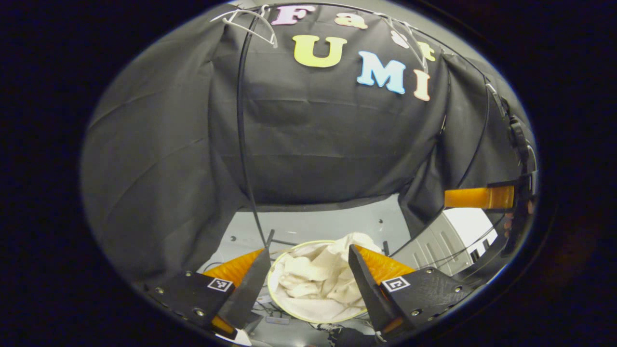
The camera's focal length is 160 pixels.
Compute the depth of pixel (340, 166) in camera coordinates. 1.051 m.
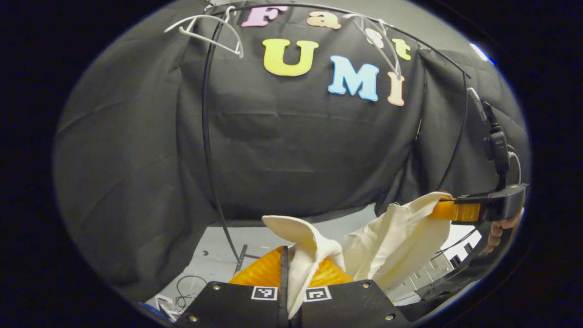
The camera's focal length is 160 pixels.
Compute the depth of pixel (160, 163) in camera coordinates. 0.650 m.
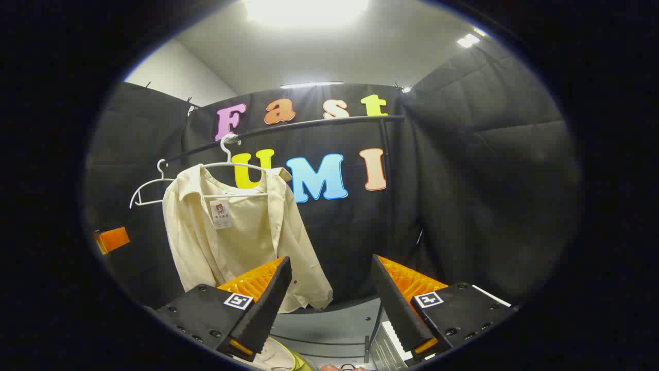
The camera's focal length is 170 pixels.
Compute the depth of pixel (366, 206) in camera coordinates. 1.125 m.
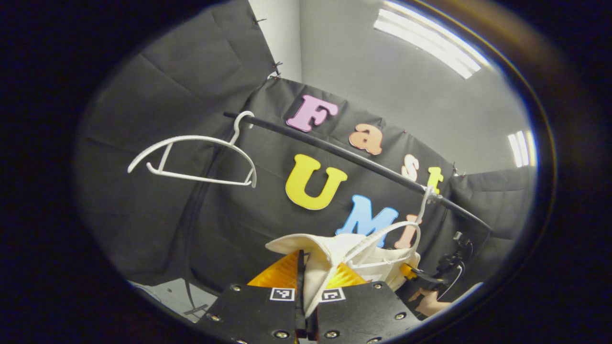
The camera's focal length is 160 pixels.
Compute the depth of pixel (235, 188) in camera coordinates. 0.778 m.
